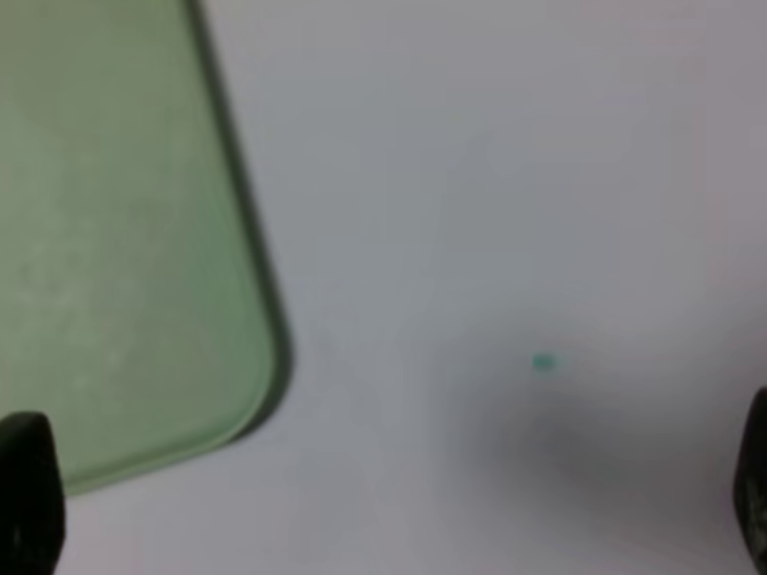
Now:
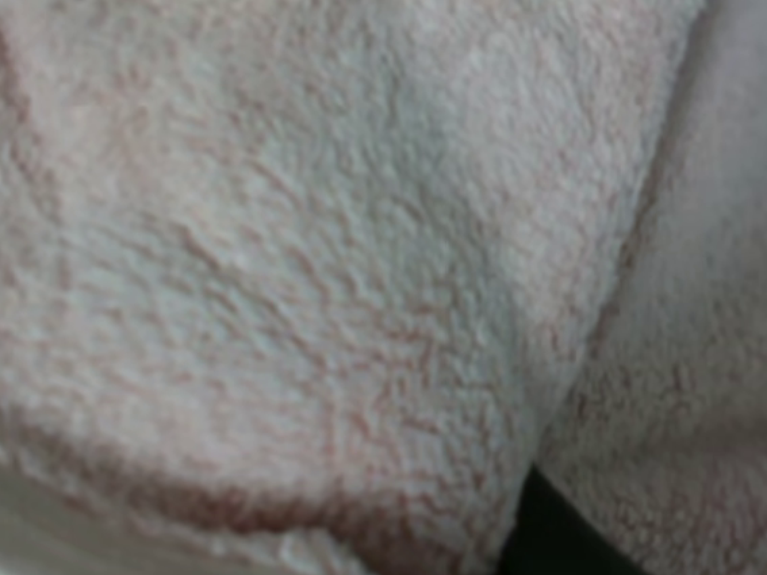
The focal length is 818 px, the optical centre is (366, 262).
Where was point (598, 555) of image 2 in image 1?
on the gripper
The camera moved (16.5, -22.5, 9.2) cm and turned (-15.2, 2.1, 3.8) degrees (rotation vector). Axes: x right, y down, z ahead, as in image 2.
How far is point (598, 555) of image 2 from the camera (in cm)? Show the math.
In image 1: it moves with the camera, so can't triangulate
Estimated depth ≈ 8.2 cm
